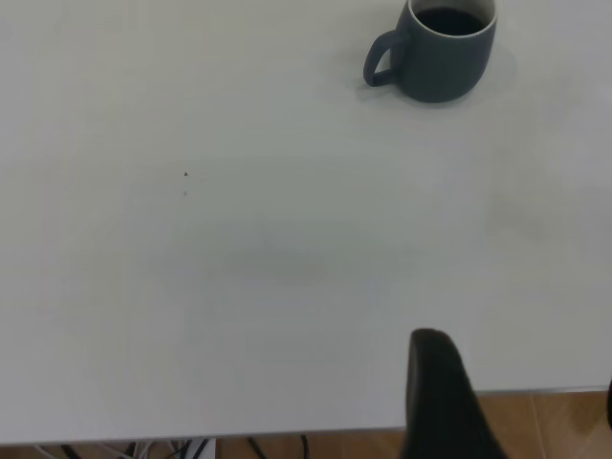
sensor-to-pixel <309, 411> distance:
46.3 centimetres
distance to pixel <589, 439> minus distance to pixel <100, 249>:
86.5 centimetres
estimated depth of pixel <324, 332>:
48.9 centimetres
